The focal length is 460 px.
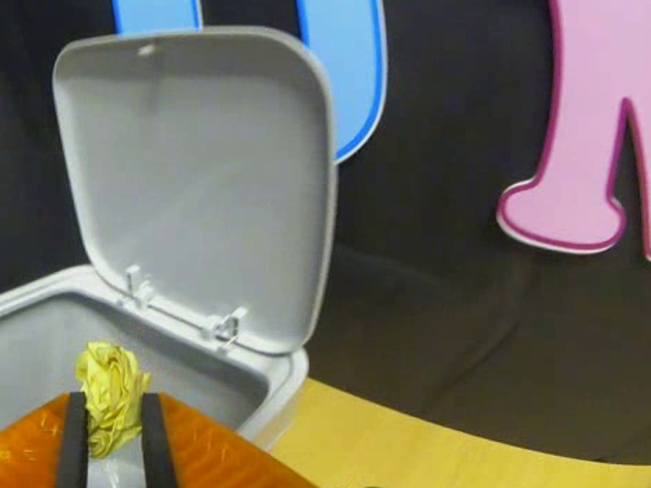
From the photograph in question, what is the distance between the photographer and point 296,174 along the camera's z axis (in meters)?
0.211

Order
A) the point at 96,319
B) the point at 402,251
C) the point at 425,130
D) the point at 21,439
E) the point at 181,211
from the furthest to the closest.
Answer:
1. the point at 402,251
2. the point at 425,130
3. the point at 96,319
4. the point at 181,211
5. the point at 21,439

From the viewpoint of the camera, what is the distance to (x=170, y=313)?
281mm

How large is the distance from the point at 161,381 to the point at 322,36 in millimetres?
342

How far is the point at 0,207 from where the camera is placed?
589 mm

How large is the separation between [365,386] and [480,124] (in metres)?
0.373

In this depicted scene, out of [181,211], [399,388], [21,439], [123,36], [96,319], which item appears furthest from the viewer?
[399,388]

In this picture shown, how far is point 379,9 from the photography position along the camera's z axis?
0.321m

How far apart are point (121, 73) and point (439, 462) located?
58.2cm

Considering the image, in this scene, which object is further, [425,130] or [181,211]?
[425,130]

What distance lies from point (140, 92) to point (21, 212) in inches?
21.81

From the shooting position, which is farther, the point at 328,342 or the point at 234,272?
the point at 328,342

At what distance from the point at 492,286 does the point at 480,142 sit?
0.147 meters

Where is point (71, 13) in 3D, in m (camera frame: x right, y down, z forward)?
(-0.269, -0.313, 0.398)

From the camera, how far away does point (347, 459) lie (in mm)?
497

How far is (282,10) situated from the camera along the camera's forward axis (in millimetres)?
346

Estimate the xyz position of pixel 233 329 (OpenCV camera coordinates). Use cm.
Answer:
(-5.4, 6.0, 26.9)

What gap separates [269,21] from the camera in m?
0.354

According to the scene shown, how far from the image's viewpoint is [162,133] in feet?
0.756

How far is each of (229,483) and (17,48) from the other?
648 mm

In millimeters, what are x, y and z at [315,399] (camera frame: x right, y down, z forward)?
(4, 233, 582)

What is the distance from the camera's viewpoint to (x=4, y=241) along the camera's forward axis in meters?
0.617

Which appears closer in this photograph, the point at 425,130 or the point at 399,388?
the point at 425,130
